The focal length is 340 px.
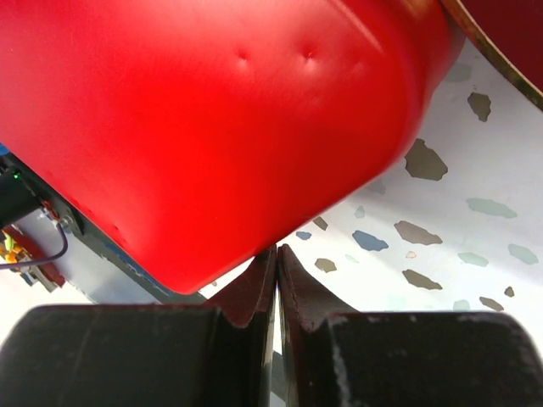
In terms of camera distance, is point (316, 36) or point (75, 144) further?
point (75, 144)

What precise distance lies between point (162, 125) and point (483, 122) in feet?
0.341

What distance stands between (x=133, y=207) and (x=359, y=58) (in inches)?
4.75

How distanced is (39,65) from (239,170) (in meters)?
0.083

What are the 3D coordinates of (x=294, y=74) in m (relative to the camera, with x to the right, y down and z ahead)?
(0.004, -0.030, 0.073)

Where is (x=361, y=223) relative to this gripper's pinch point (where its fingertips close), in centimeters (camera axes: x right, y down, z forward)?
(4.3, -1.1, 1.9)

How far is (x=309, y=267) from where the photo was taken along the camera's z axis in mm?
218

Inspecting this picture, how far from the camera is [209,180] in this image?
0.110 meters

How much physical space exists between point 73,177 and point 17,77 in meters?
0.049

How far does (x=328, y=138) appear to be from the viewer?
0.264ft

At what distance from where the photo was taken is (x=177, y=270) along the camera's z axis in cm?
17.3

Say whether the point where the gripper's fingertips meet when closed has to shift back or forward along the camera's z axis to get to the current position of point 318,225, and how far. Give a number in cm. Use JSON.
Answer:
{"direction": "forward", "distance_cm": 3.9}

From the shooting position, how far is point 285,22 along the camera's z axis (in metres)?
0.067

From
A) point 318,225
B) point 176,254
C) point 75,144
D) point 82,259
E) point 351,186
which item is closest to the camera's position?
point 351,186

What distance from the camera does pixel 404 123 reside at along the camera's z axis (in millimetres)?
70

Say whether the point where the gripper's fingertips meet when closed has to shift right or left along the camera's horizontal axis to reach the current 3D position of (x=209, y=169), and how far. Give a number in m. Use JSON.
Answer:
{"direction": "left", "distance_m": 0.020}

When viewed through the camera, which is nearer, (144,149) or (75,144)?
(144,149)

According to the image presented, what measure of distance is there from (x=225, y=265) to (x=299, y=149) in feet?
0.250

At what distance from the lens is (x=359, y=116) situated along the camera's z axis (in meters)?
0.073

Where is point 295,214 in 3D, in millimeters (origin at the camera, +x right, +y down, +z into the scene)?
(5, 2, 103)

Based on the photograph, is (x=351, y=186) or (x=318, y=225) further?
(x=318, y=225)

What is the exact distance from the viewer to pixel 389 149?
7.5cm

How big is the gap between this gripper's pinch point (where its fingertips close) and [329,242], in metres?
0.052

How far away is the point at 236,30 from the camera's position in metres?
0.073

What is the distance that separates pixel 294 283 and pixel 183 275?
0.094 meters

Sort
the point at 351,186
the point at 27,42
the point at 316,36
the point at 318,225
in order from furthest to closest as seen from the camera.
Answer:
the point at 318,225
the point at 27,42
the point at 351,186
the point at 316,36

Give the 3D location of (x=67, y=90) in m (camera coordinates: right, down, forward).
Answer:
(-0.075, -0.042, 0.117)
